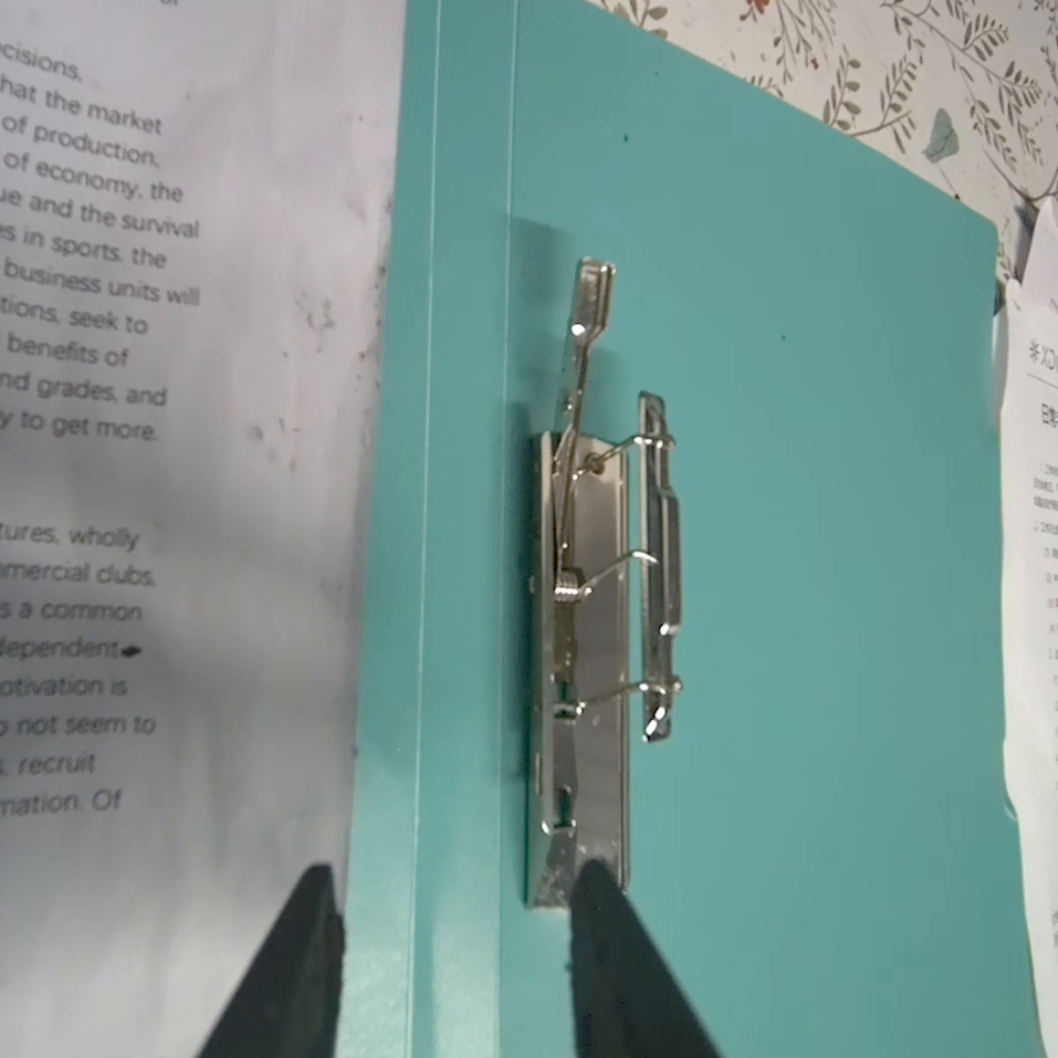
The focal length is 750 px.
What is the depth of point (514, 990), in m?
0.156
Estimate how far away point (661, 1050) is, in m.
0.065
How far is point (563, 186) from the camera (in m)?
0.182
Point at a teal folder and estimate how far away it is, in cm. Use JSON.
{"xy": [823, 889], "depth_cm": 21.2}
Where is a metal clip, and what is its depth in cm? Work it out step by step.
Location: (587, 595)
Edges: (533, 582), (680, 585)
Apparent span = sqrt((680 - 533)**2 + (585 - 582)**2) = 147 px
Actual span ~ 3.1 cm
Depth = focal length * actual span / apparent span = 750 * 3.1 / 147 = 15.8 cm
